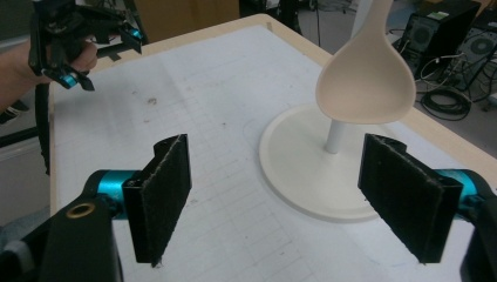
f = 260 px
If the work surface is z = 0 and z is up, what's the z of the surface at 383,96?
5.4 inches

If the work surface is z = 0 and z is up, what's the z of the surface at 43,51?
5.6 inches

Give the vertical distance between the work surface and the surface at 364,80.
5.9 inches

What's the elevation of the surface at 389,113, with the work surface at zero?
4.9 inches

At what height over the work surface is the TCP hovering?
7.9 inches

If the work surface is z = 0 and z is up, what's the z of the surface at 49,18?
6.6 inches

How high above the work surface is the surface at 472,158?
0.0 inches

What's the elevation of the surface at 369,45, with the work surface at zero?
7.1 inches

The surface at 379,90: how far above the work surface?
5.6 inches

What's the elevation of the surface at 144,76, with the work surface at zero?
0.0 inches

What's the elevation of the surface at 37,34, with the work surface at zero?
6.2 inches

